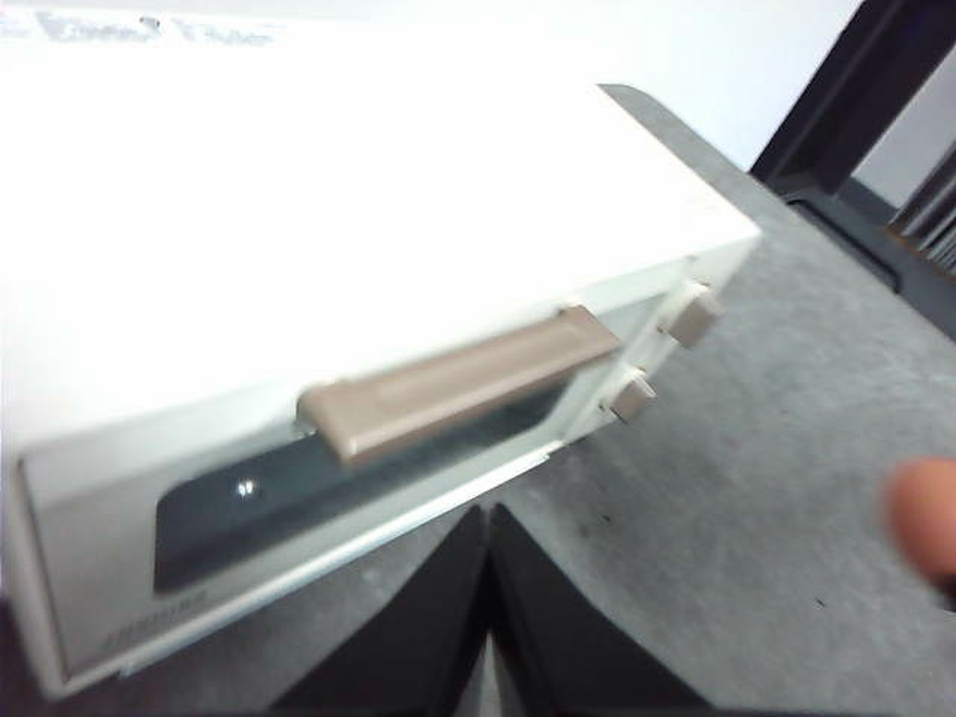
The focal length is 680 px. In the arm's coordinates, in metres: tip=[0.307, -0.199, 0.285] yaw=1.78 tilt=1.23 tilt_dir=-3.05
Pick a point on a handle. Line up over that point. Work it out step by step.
Handle: pixel (366, 417)
Where the gripper would land: (425, 658)
Error right in the picture ~ -0.023 m
Error up in the picture ~ 0.076 m
Picture right, in the arm's axes = (cos(yaw), sin(yaw)) = (cos(1.78), sin(1.78)) = (-0.208, 0.978)
Picture up, in the arm's axes = (-sin(yaw), cos(yaw)) = (-0.978, -0.208)
Move = error right * picture right + error up * picture up = -0.023 * (-0.208, 0.978) + 0.076 * (-0.978, -0.208) = (-0.070, -0.038) m
Goal = tip + move = (0.307, -0.199) + (-0.070, -0.038) = (0.237, -0.237) m
Length of the move = sqrt((-0.070)**2 + (-0.038)**2) = 0.080 m
Lined up to begin with (within 0.02 m)? 0.080 >= 0.02, so no
